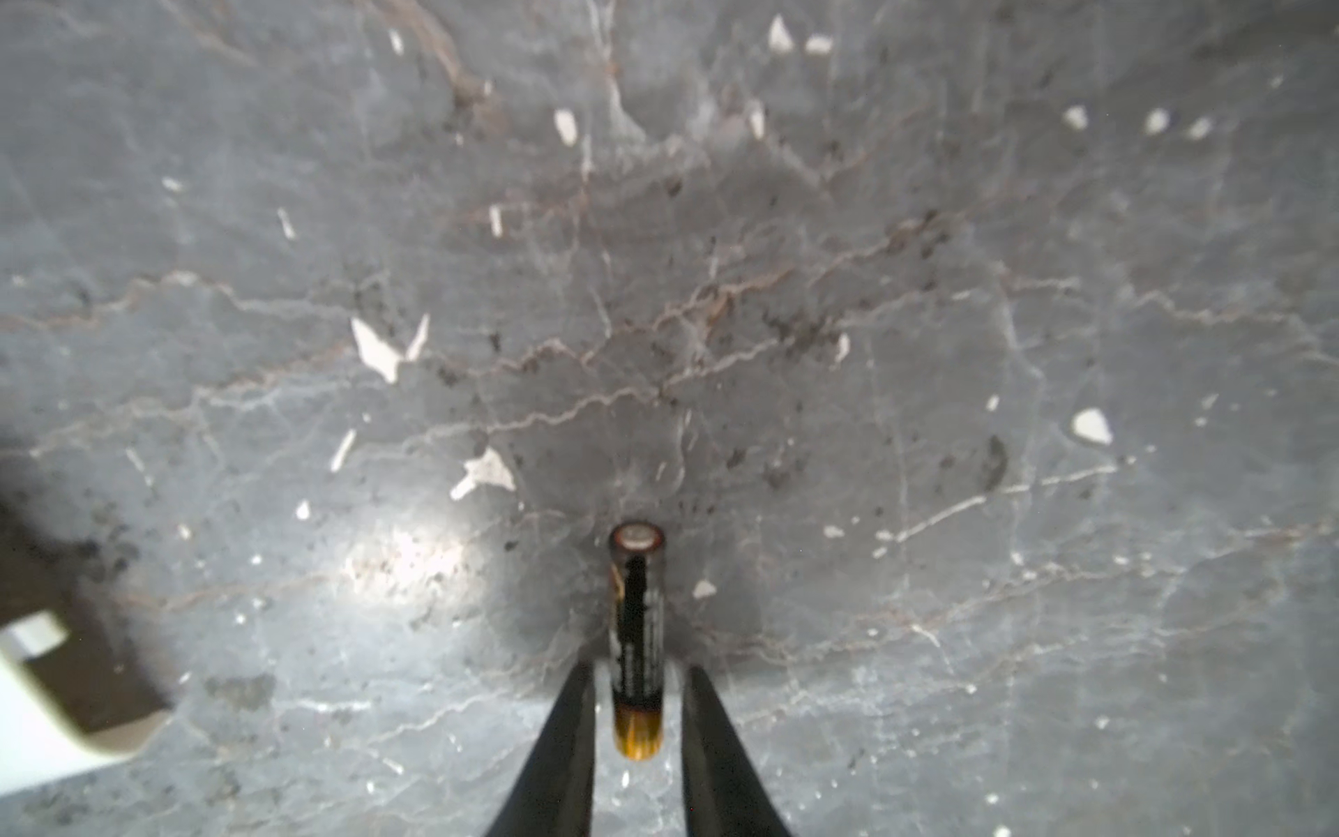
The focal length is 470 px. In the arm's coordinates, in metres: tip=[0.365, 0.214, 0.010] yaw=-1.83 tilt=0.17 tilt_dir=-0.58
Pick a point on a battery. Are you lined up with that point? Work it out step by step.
Battery: at (639, 538)
Spot straight below the gripper: (636, 687)
Error right in the picture ≈ 0.000 m
Error up in the picture ≈ 0.032 m
Picture right, in the arm's axes = (cos(yaw), sin(yaw)) = (cos(-1.83), sin(-1.83)) = (-0.256, -0.967)
Picture up, in the arm's axes = (-sin(yaw), cos(yaw)) = (0.967, -0.256)
Move = error right · picture right + error up · picture up = 0.000 · (-0.256, -0.967) + 0.032 · (0.967, -0.256) = (0.031, -0.008) m
Target = tip + move = (0.365, 0.214) + (0.031, -0.008) = (0.396, 0.206) m
Distance to move = √(0.031² + (-0.008)²) = 0.032 m
Lined up (within 0.02 m)? 0.032 ≥ 0.02, so no
